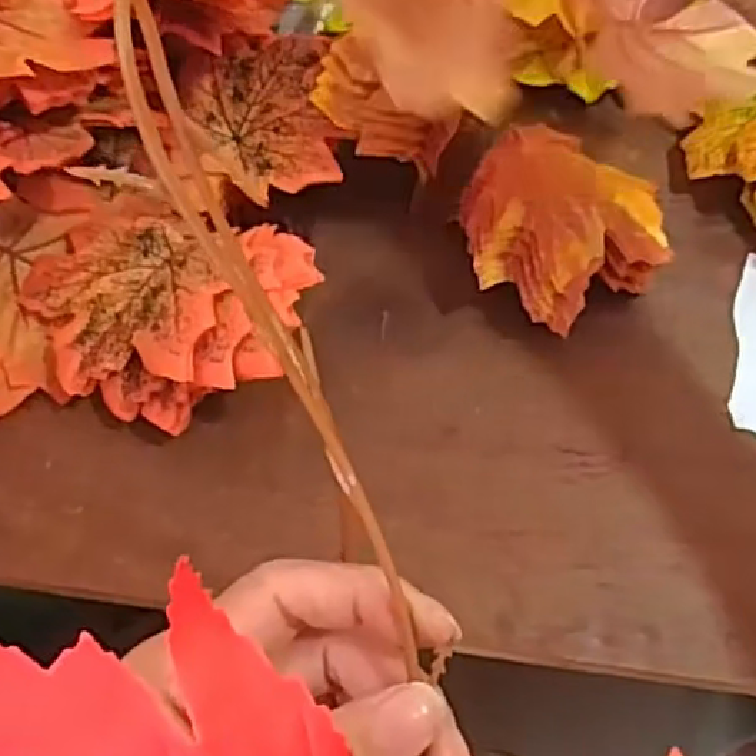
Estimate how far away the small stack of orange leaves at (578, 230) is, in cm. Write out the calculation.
Edges: (469, 180), (646, 287)
Actual span ≈ 8.4 cm
Span in the image = √((646 − 469)² + (287 − 180)²) = 207 px
Focal length ≈ 950 px
Depth = focal length × actual span ÷ span in the image = 950 × 8.4 ÷ 207 = 38.6 cm
